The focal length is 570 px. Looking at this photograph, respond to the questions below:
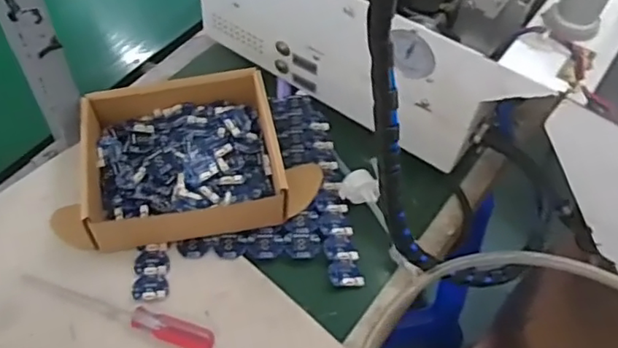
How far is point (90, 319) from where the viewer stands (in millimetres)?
438

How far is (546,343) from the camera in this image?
0.718m

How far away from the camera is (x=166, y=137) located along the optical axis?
508 millimetres

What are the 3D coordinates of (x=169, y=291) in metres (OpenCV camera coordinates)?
(-0.115, 0.094, 0.457)

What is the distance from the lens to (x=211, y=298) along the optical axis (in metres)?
0.461

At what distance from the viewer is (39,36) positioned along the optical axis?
419mm

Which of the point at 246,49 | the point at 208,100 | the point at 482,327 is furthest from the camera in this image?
the point at 482,327

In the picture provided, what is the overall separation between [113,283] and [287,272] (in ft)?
0.467

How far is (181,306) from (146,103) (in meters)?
0.194

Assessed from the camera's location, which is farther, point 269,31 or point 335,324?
point 269,31

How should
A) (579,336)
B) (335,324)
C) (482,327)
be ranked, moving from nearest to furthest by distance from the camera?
(335,324), (579,336), (482,327)

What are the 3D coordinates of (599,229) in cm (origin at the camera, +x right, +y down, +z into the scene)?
(21.6, 4.0, 47.5)

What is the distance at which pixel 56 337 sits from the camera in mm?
422

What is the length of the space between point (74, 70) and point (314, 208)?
784mm

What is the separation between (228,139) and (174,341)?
177mm

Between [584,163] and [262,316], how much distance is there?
26.3 cm

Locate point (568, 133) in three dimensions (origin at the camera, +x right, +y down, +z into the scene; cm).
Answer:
(17.8, -3.1, 42.9)

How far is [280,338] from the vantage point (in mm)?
449

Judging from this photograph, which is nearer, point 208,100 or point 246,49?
point 208,100

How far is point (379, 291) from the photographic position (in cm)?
48.0

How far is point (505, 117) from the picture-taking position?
505 millimetres

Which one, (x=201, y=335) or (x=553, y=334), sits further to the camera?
(x=553, y=334)

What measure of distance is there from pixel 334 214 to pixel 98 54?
833 millimetres
